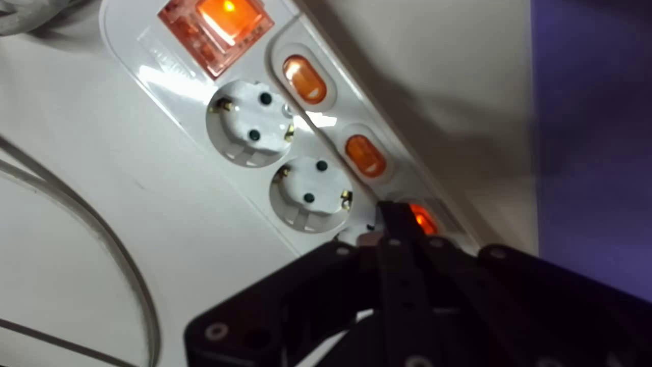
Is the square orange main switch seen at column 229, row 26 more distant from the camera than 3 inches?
Yep.
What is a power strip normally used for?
It lets several electrical devices be plugged in and powered from one outlet.
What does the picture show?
A dark gripper reaches over a power strip with round sockets and orange switches, lying on a pale surface with cables nearby.
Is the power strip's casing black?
No, it's white.
